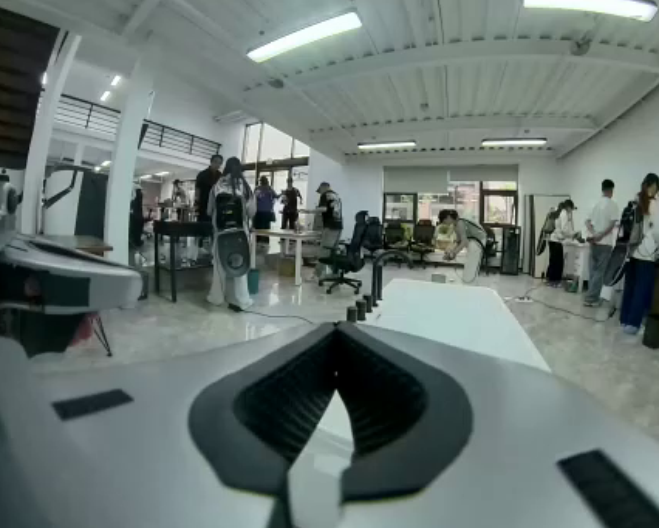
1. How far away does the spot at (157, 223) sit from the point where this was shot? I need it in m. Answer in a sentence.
The camera sees the spot at (157, 223) at a depth of 2.32 meters.
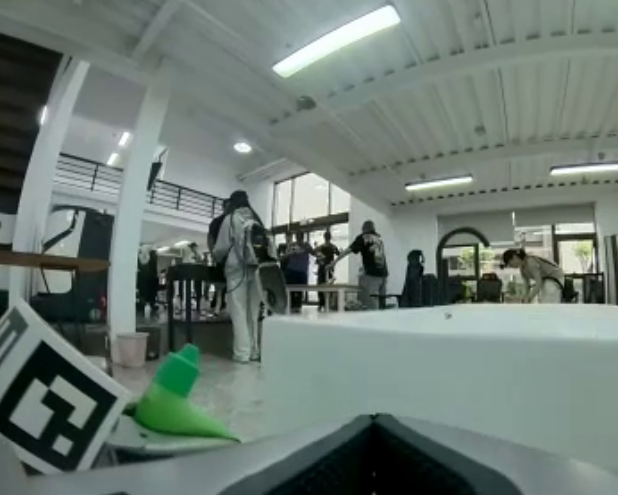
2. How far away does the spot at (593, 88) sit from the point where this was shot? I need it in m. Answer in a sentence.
The camera sees the spot at (593, 88) at a depth of 1.76 meters.
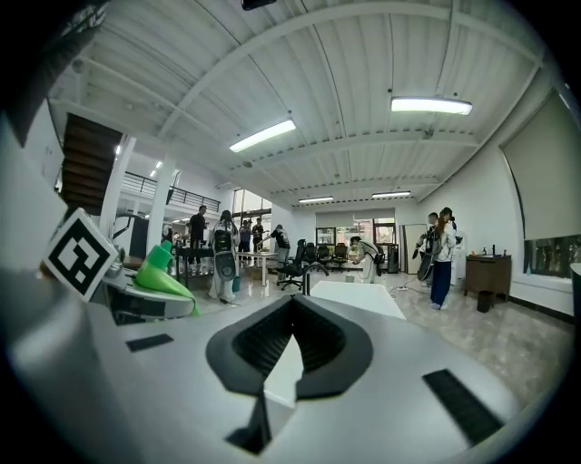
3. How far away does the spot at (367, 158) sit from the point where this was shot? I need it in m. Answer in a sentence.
The camera sees the spot at (367, 158) at a depth of 2.64 meters.
